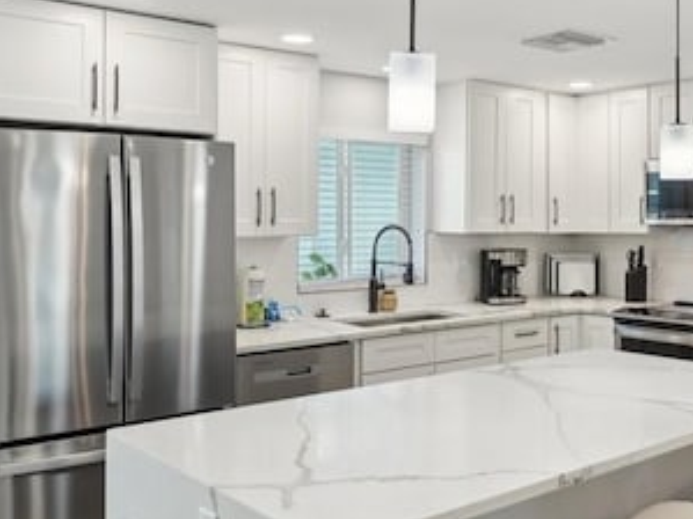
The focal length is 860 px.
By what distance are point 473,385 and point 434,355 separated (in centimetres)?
182

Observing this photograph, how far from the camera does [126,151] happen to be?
345 cm

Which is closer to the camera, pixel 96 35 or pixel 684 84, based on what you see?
pixel 96 35

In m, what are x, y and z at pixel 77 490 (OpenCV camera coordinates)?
(-0.96, 0.84, 3.43)

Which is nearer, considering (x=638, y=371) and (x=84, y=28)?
(x=638, y=371)

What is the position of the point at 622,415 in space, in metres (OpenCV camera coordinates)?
(0.73, 0.42, 2.22)

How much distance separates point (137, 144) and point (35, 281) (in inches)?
24.5

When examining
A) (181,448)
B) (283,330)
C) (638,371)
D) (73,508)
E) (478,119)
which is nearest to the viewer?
(181,448)

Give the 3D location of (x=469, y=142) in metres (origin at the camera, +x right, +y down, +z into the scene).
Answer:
(0.74, -0.70, 5.07)

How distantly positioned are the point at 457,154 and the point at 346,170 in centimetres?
67

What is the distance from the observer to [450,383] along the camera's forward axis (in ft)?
9.05

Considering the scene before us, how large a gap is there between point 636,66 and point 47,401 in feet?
10.6

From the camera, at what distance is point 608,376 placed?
2.75 metres

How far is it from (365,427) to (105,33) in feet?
6.93

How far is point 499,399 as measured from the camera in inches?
97.8

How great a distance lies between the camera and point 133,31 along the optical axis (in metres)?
3.63

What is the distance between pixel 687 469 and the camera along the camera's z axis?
2609 millimetres

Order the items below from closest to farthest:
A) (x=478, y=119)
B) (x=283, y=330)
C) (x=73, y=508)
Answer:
(x=73, y=508)
(x=283, y=330)
(x=478, y=119)

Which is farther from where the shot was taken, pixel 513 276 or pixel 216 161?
pixel 513 276

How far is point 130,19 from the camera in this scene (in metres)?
3.62

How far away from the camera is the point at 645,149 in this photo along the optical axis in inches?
201

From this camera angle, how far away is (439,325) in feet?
14.8

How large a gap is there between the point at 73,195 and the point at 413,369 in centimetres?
187
